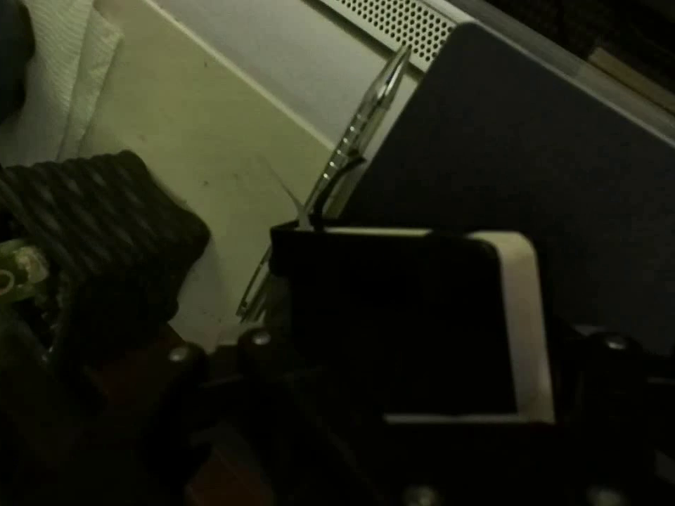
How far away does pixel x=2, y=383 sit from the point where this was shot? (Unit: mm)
270
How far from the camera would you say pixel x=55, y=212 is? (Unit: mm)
195
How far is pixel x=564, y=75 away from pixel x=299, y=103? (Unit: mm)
94
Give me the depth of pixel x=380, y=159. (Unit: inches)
6.8
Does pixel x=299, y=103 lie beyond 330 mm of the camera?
no
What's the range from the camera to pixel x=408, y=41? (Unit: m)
0.170
